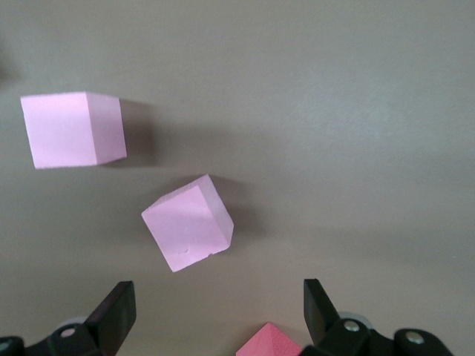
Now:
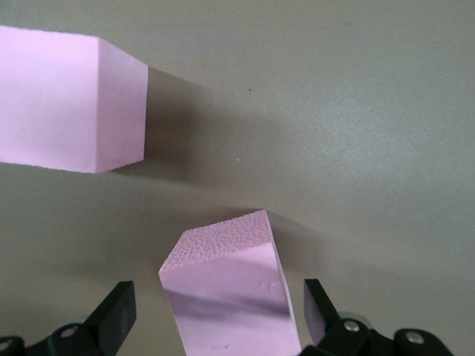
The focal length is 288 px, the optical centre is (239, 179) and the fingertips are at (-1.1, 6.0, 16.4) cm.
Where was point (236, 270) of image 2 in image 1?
[182, 204]
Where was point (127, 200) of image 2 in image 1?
[121, 183]
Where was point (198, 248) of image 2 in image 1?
[164, 199]
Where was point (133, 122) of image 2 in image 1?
[115, 134]
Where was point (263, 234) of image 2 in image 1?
[198, 183]
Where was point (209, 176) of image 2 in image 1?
[169, 159]
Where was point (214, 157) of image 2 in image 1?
[170, 147]
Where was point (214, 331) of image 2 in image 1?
[179, 242]
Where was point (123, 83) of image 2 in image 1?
[104, 112]
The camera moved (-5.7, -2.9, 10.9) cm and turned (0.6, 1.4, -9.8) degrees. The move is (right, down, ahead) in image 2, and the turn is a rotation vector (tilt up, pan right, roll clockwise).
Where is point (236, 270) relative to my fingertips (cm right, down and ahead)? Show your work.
Match in image 1: (182, 204)
Lens distortion: small
With the camera's turn undone = (182, 204) rotated by (-0.6, -1.4, 9.8) degrees = (171, 196)
Shift in y = 196 - 270 = -74 px
Pixels from centre = 196 - 179 = 17 px
Depth = (focal length × move down - pixels from centre × move ahead) / shift = (288 × (-2.9) - 17 × 10.9) / (-74) = (-835.2 - 185.3) / (-74) = -1020.5 / (-74) = 13.8 cm
Right of the camera = (x - centre x) × depth / focal length = (236 - 239) × 13.8 / 288 = -0.1 cm
Down from the camera = (y - centre y) × depth / focal length = (270 - 179) × 13.8 / 288 = 4.4 cm
From the fingertips = (right, down, depth) - fingertips = (-0.1, 4.4, 13.8) - (-1.1, 6.0, 16.4) = (1.0, -1.6, -2.6) cm
Would the fingertips close on that exact spot? no
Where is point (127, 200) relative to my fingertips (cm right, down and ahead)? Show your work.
Match in image 1: (121, 183)
Lens distortion: small
With the camera's turn undone = (121, 183) rotated by (-0.6, -1.4, 9.8) degrees = (114, 165)
Shift in y = 165 - 200 = -35 px
Pixels from centre = 165 - 179 = -14 px
Depth = (focal length × move down - pixels from centre × move ahead) / shift = (288 × (-2.9) - (-14) × 10.9) / (-35) = (-835.2 - (-152.6)) / (-35) = -682.6 / (-35) = 19.5 cm
Right of the camera = (x - centre x) × depth / focal length = (127 - 239) × 19.5 / 288 = -7.6 cm
Down from the camera = (y - centre y) × depth / focal length = (200 - 179) × 19.5 / 288 = 1.4 cm
From the fingertips = (right, down, depth) - fingertips = (-7.6, 1.4, 19.5) - (-1.1, 6.0, 16.4) = (-6.5, -4.6, 3.1) cm
Would the fingertips close on that exact spot? no
